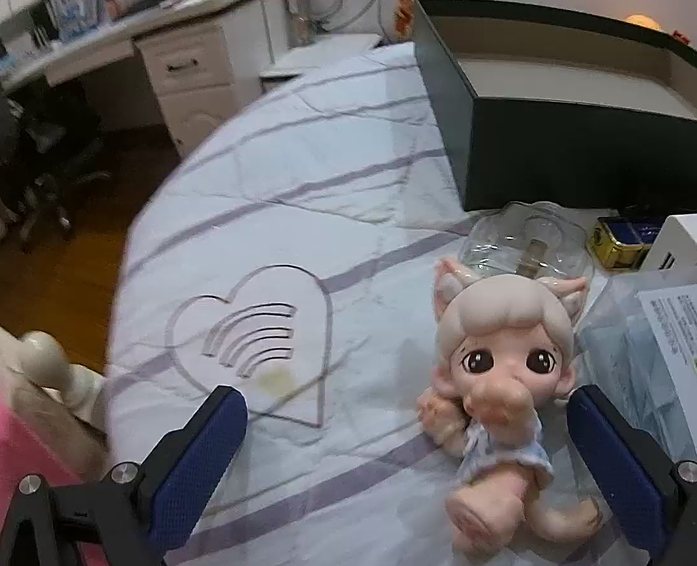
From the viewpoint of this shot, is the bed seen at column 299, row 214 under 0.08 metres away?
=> no
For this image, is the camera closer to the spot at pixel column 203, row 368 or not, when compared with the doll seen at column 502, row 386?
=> no
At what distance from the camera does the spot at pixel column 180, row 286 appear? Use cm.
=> 15.7
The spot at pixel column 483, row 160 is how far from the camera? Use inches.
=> 5.8
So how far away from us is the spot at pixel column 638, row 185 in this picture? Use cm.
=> 14.7
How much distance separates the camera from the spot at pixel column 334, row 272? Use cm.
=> 15.2
